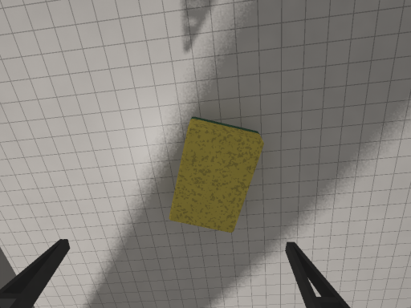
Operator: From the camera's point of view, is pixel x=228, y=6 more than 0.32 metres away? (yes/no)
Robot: no
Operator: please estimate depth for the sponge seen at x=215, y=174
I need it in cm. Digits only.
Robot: 21.6
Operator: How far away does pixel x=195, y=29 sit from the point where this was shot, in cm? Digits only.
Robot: 19.7
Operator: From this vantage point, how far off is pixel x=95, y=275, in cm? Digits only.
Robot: 31.0
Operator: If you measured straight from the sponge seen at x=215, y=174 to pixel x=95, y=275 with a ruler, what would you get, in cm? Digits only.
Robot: 21.8
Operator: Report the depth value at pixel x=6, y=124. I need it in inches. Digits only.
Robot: 9.2
